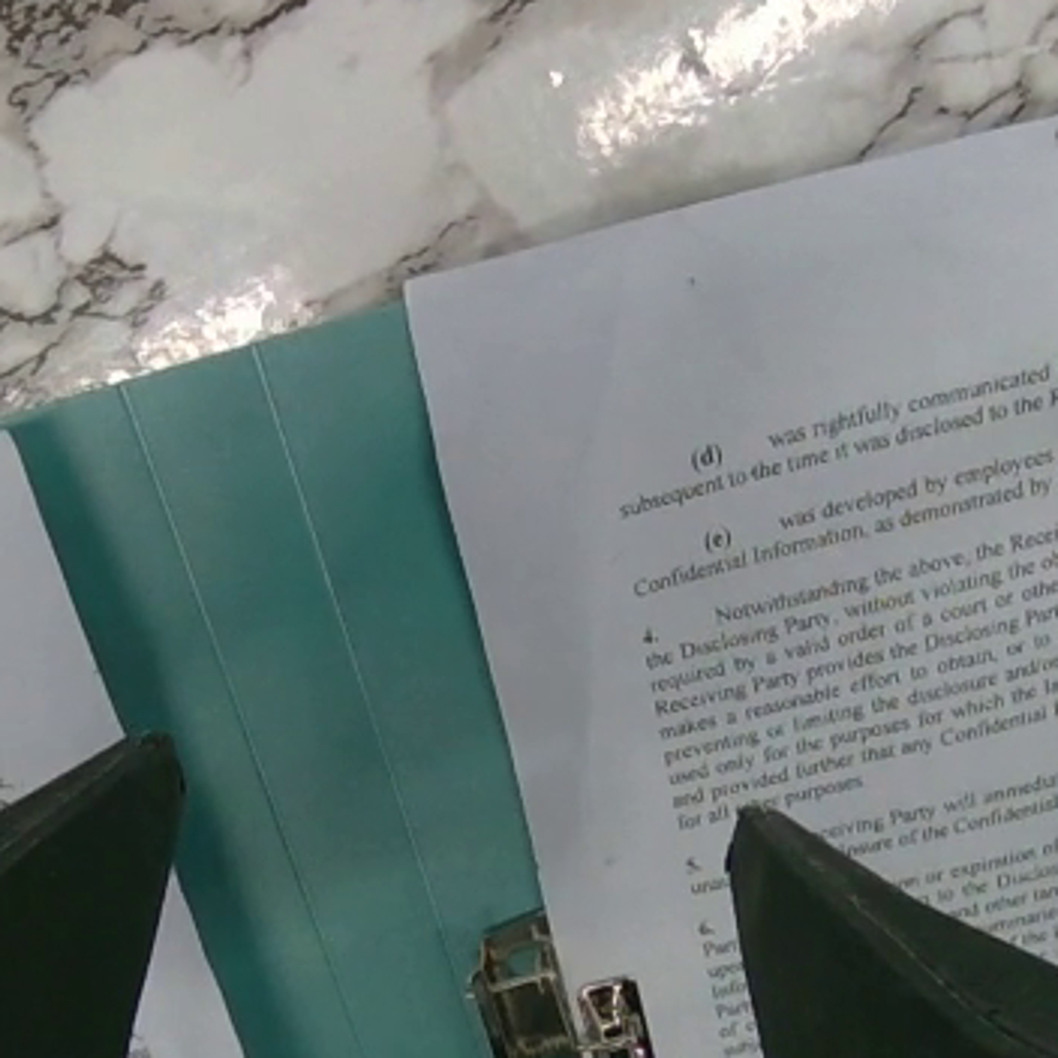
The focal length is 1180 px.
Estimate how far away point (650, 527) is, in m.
0.187
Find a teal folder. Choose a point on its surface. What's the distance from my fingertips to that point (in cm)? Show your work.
Where the fingertips would meet: pixel (435, 839), depth ≈ 14.9 cm
Teal folder: pixel (241, 503), depth ≈ 18.2 cm
Ahead = object depth - fingertip depth = 18.2 - 14.9 = 3.3 cm
Right of the fingertips ≈ -3.1 cm
Down from the fingertips ≈ -4.8 cm
Distance = √(ahead² + right² + down²) = √(3.3² + (-3.1)² + (-4.8)²) = 6.6 cm
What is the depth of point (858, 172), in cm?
17.2
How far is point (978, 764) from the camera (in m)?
0.203
